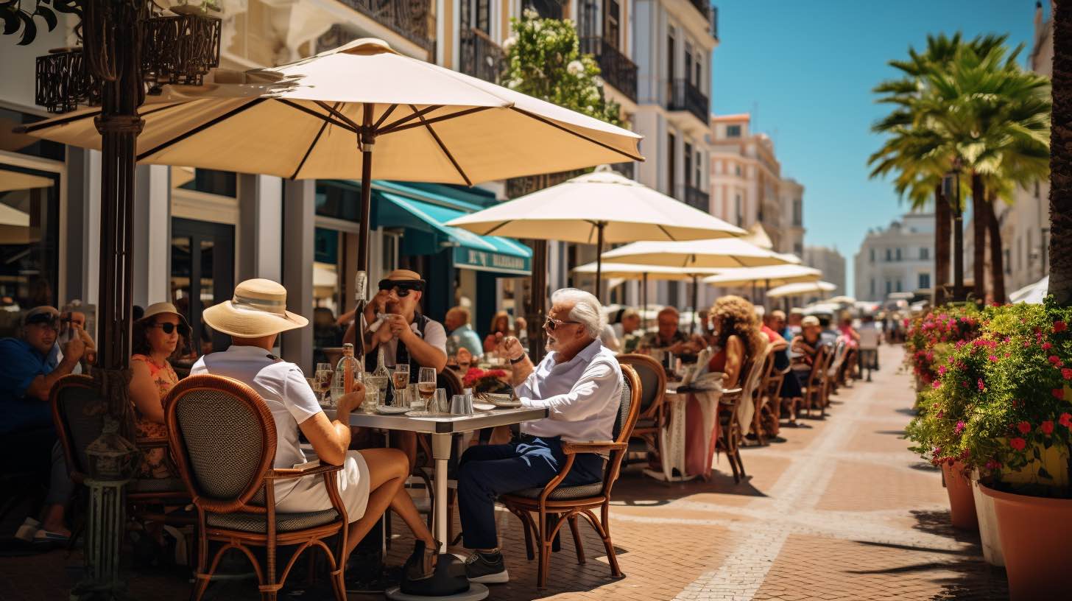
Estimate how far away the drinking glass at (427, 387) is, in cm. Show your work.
Opposite edges: (431, 367), (424, 407)
True span: about 20.6 cm
Apparent span = sqrt((431 - 424)^2 + (407 - 367)^2) = 41 px
Focal length: about 1020 px
Distance from the camera = focal length * true span / apparent span = 1020 * 20.6 / 41 = 512.5 cm
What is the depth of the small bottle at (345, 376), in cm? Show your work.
Opposite edges: (352, 345), (336, 403)
True span: about 30.5 cm
Apparent span = sqrt((352 - 336)^2 + (403 - 345)^2) = 60 px
Distance from the camera = focal length * true span / apparent span = 1020 * 30.5 / 60 = 518.5 cm
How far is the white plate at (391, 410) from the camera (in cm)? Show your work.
Opposite edges: (376, 409), (408, 411)
True span: about 16.8 cm
Apparent span = sqrt((408 - 376)^2 + (411 - 409)^2) = 32 px
Distance from the camera = focal length * true span / apparent span = 1020 * 16.8 / 32 = 535.5 cm
